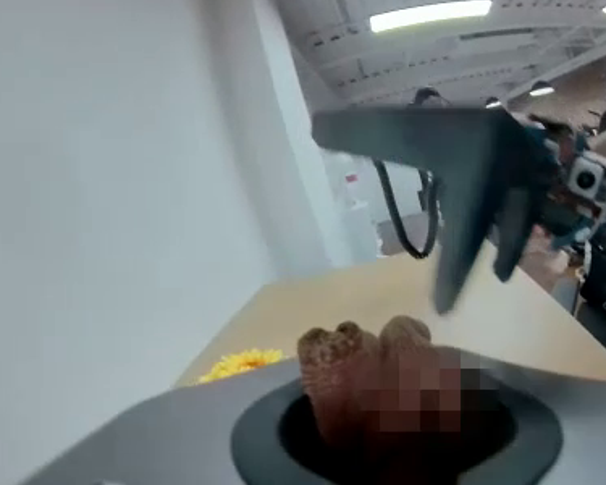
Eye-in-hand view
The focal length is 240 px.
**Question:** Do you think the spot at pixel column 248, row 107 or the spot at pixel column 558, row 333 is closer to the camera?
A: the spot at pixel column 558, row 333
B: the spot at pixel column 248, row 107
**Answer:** A: the spot at pixel column 558, row 333

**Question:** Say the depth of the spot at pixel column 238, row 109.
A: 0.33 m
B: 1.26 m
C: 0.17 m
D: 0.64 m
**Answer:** B: 1.26 m

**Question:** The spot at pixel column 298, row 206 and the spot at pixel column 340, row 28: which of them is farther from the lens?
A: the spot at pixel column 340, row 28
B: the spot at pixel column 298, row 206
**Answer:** A: the spot at pixel column 340, row 28

